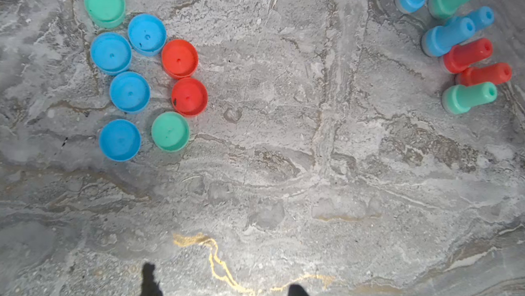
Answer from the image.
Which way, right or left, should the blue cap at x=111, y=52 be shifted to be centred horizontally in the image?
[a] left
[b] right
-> b
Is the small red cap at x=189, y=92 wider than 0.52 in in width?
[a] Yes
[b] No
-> a
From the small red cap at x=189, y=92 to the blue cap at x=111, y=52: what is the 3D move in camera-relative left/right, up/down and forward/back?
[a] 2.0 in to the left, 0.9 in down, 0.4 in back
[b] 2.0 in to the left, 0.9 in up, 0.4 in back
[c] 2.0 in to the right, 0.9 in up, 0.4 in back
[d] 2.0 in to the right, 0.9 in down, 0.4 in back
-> b
